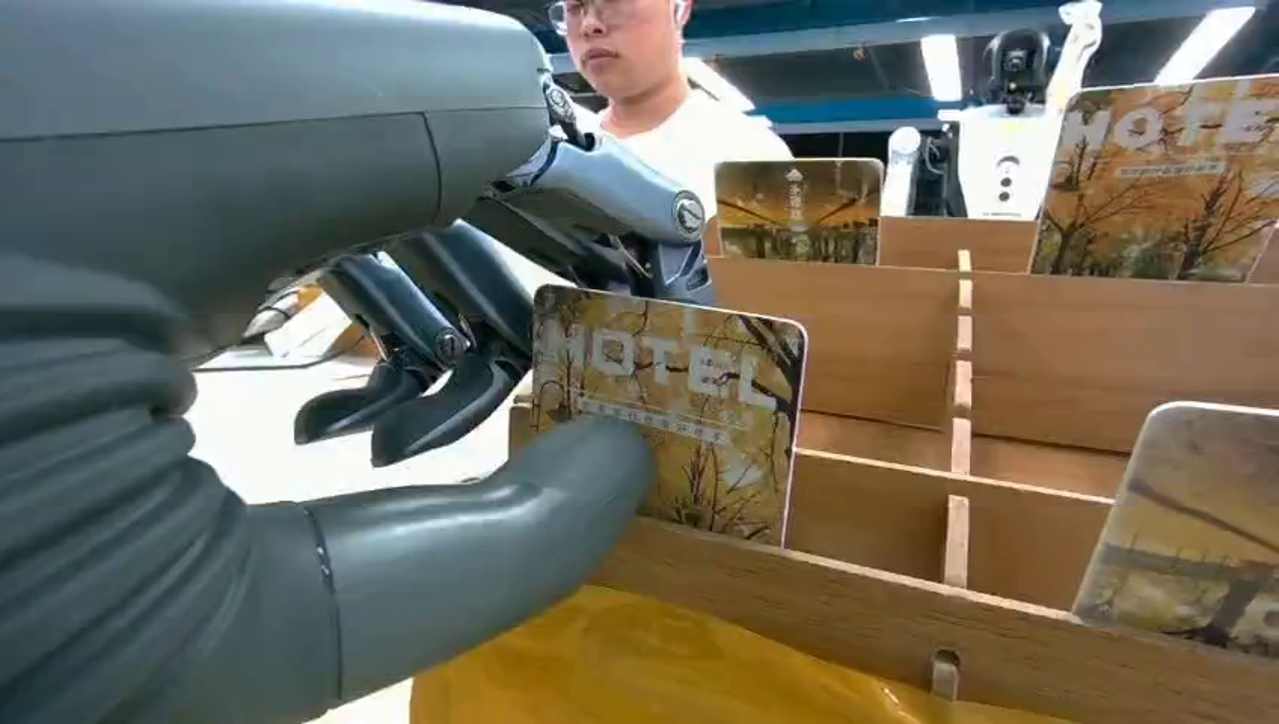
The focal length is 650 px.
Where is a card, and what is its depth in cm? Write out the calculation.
Position in the image: (797, 204)
Edge pixels: (717, 203), (878, 212)
Size in pixels = √((878 − 717)² + (212 − 203)²) = 161 px
Real size ≈ 5.2 cm
Depth = focal length × real size / size in pixels = 650 × 5.2 / 161 = 21.0 cm
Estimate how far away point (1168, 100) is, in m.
0.147
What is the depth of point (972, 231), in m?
0.210
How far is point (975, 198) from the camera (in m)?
1.543
